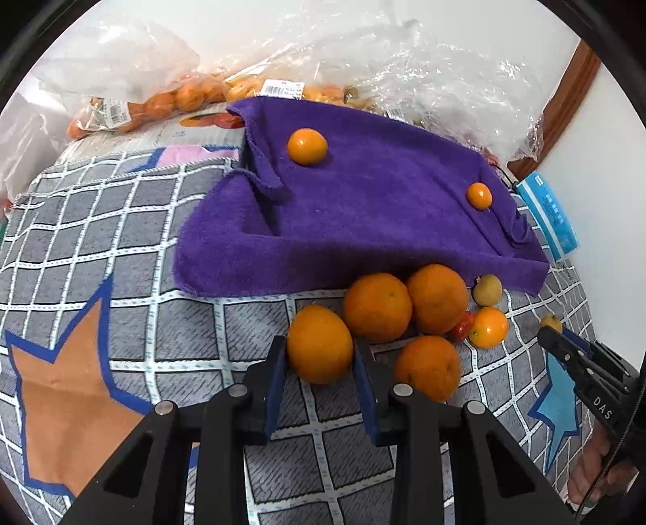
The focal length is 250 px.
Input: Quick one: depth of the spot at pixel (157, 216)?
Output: approximately 5.9 in
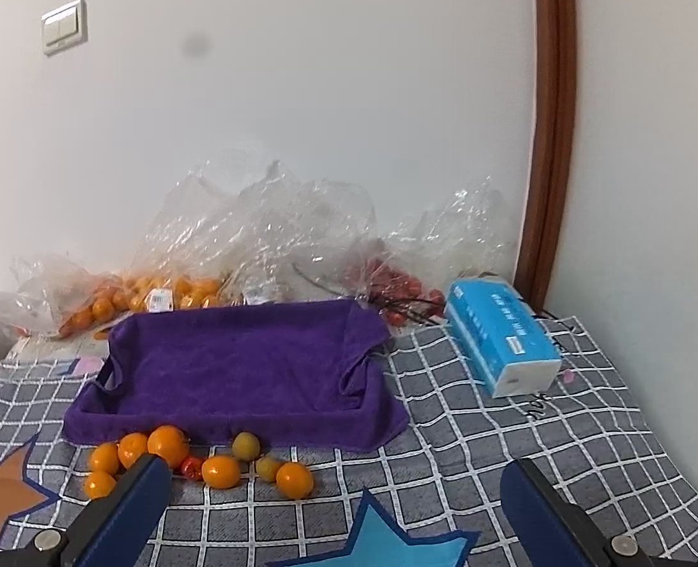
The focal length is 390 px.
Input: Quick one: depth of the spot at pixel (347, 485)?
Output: approximately 12.3 in
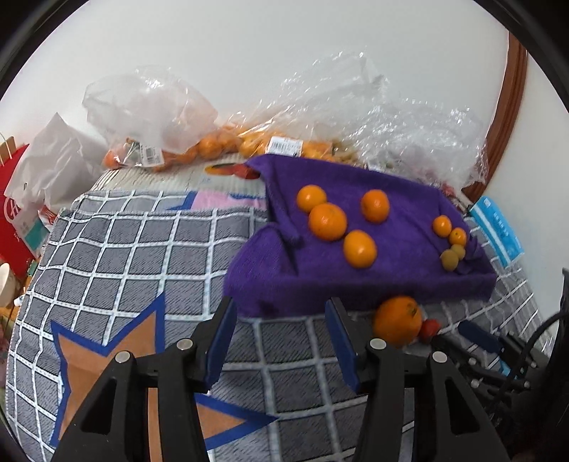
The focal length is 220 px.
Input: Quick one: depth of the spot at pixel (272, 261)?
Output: approximately 6.2 in
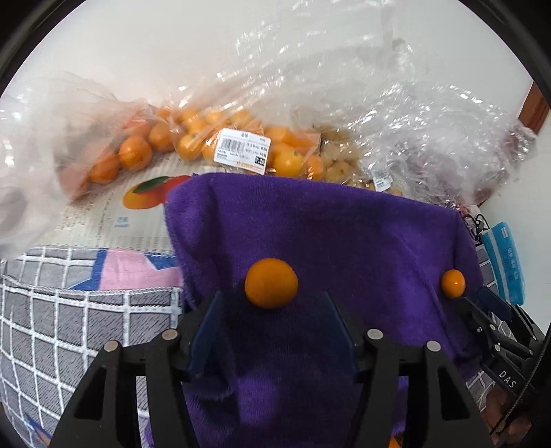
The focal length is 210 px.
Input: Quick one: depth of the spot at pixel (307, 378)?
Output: approximately 4.9 in
